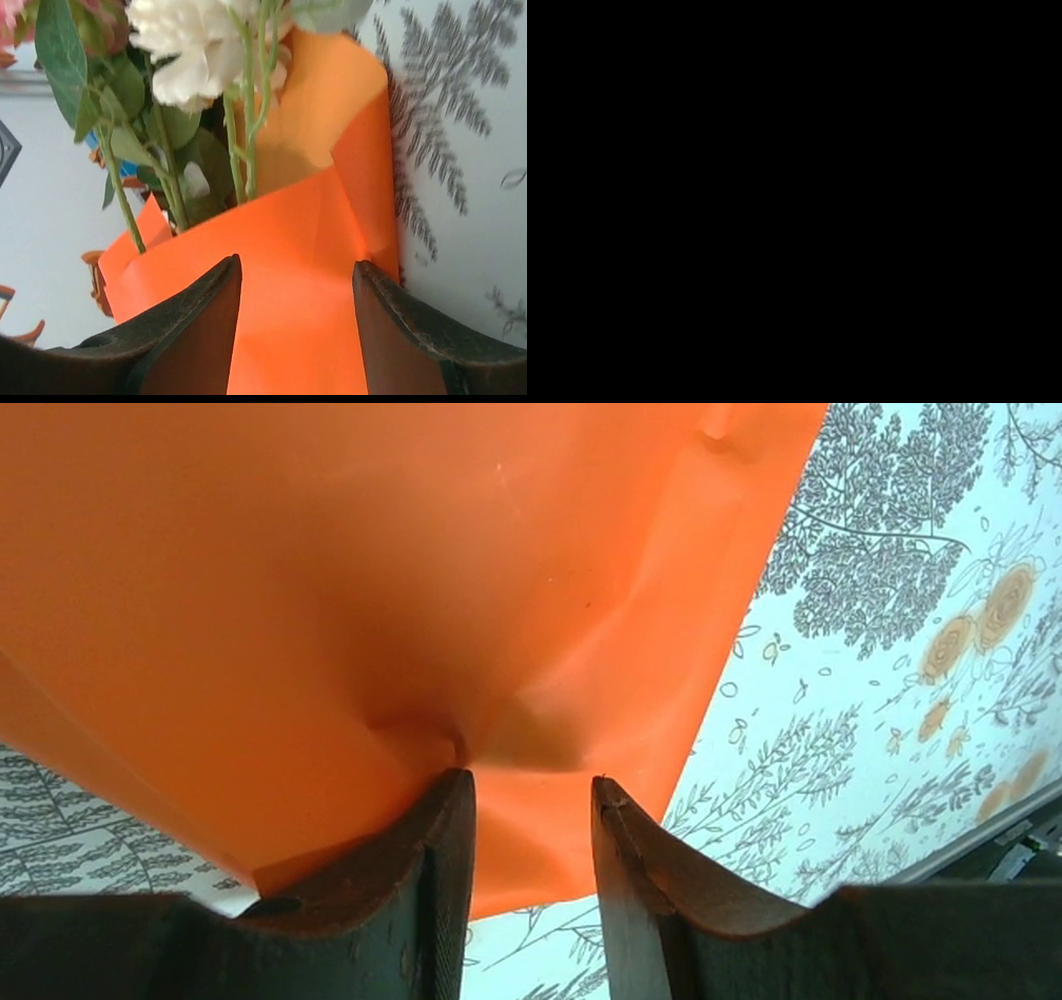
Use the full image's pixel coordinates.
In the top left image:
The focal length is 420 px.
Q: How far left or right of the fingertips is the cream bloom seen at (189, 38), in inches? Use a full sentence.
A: Centering the tool tip on the cream bloom seen at (189, 38) calls for a sideways translation of 1.8 in to the left.
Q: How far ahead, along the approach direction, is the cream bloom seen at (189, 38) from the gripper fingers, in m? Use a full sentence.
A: For the fingertips to be even with the cream bloom seen at (189, 38), the arm must advance 0.083 m.
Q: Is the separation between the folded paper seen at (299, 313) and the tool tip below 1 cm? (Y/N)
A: N
